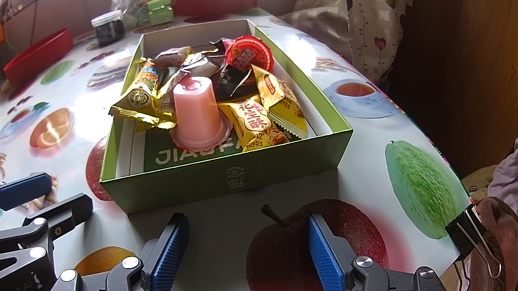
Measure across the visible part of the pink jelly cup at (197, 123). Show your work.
Real size ~ 5.2 cm
Edges: (179, 82), (209, 149)
Apparent size = sqrt((209 - 179)**2 + (149 - 82)**2) = 73 px
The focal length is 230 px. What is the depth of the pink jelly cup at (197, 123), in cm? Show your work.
Depth = focal length * real size / apparent size = 230 * 5.2 / 73 = 16.4 cm
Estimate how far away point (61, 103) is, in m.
0.222
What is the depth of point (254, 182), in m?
0.135
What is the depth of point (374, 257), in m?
0.108
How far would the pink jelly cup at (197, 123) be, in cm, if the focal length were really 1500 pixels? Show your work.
Depth = focal length * real size / apparent size = 1500 * 5.2 / 73 = 106.8 cm
